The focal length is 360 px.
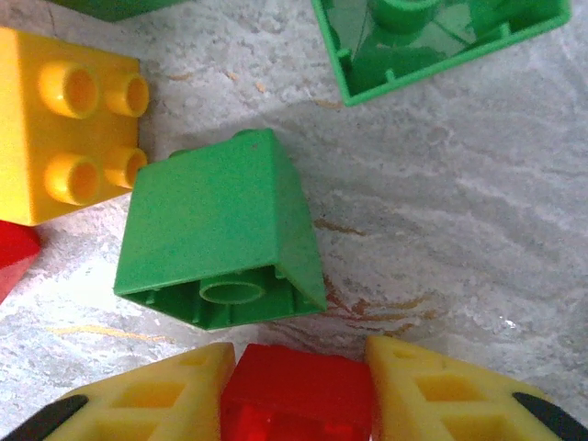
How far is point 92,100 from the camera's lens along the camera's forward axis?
0.212 feet

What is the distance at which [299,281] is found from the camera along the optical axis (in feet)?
0.213

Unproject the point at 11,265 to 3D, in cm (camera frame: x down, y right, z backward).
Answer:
(1.1, -7.2, -9.0)

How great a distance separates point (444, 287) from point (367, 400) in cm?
3.1

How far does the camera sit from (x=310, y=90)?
0.077 m

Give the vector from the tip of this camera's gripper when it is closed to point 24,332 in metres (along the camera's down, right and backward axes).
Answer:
(0.000, -0.088, -0.021)

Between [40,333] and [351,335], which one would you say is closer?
[351,335]

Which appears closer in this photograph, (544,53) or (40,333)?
(544,53)

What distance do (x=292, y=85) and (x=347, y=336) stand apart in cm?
6.3

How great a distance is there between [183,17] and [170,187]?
3.9cm

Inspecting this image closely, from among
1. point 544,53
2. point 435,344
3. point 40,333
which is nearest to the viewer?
point 544,53

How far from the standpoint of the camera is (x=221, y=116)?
0.270 feet

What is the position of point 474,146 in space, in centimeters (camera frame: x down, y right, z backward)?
(-1.6, 3.7, -7.4)

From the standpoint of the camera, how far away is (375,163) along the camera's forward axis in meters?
0.079

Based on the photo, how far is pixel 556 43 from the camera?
67mm

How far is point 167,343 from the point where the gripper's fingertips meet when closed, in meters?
0.040

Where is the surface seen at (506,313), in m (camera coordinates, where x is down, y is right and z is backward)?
(0.022, 0.050, -0.083)

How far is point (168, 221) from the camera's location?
6.7 cm

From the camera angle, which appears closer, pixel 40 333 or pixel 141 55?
pixel 141 55

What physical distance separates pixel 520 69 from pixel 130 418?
3.72 inches

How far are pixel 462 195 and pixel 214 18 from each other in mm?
66

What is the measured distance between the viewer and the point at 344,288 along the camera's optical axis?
0.292ft

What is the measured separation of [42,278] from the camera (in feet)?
0.348

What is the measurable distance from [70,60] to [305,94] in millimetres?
44

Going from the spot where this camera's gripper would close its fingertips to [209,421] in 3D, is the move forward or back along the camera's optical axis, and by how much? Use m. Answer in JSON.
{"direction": "back", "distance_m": 0.023}

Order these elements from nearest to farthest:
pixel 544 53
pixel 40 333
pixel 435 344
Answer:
pixel 544 53, pixel 435 344, pixel 40 333

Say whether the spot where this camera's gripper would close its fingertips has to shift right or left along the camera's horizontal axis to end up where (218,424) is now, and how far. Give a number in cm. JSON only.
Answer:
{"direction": "left", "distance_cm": 1.8}
